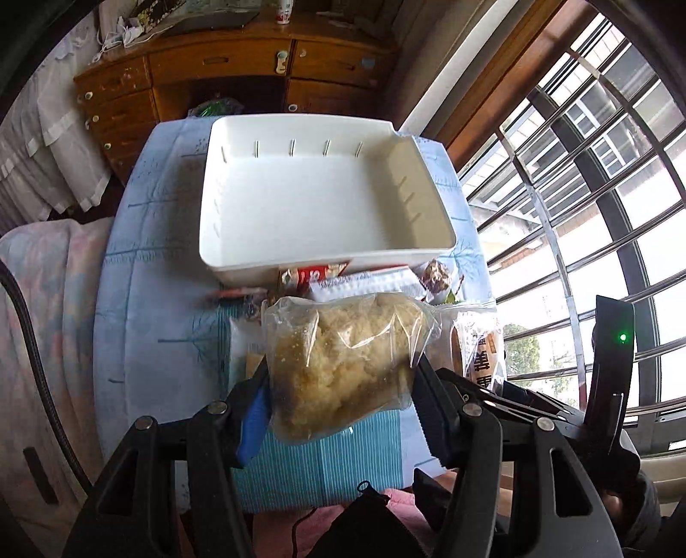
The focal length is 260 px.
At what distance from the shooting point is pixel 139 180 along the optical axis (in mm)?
308

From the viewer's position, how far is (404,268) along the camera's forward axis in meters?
0.33

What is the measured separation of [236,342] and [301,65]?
2.682 ft

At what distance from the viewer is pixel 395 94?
681 mm

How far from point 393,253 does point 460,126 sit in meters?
0.65

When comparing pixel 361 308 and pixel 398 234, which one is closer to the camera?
pixel 361 308

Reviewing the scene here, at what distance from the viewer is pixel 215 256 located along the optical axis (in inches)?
11.35

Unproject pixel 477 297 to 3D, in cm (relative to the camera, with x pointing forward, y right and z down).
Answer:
(40.4, 23.0, 1.1)

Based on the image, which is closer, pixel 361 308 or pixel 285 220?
pixel 361 308

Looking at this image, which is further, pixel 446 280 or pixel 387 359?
pixel 446 280

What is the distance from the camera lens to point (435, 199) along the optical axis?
34.5 centimetres

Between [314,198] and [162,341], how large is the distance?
28.7cm

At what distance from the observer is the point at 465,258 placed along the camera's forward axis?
1.385 feet

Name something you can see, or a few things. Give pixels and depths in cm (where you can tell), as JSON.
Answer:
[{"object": "wooden dresser", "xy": [240, 69]}, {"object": "blue striped mat", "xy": [317, 468], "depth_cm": 26.6}, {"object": "pale blue tree-print cloth", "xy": [150, 275], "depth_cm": 27.9}, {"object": "empty white plastic bin", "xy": [326, 202], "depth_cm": 37.8}]

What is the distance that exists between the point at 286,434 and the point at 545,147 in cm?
79.2

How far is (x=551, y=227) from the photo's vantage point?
1.587 feet

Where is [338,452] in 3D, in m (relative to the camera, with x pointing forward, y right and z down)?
(0.278, -0.003, 0.196)

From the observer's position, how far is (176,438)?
0.06m
